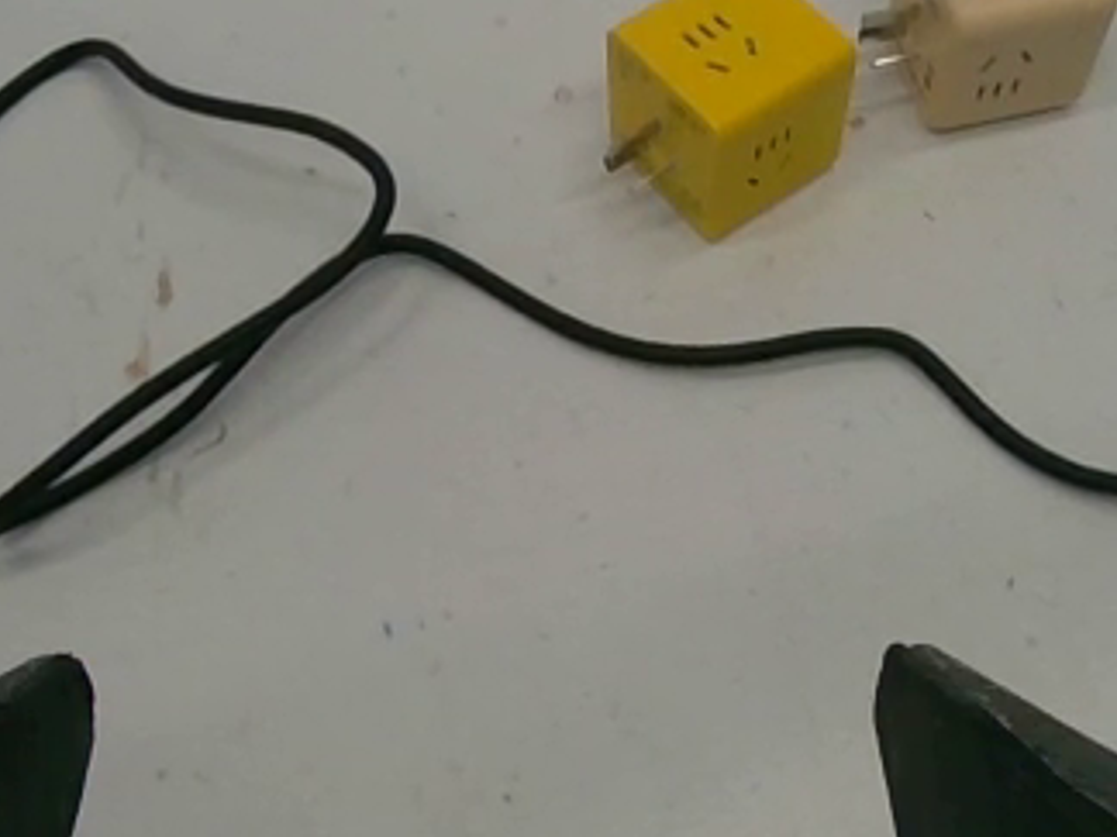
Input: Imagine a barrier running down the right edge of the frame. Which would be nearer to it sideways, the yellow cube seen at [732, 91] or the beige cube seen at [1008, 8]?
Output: the beige cube
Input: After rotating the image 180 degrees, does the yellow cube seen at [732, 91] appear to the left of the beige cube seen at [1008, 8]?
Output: no
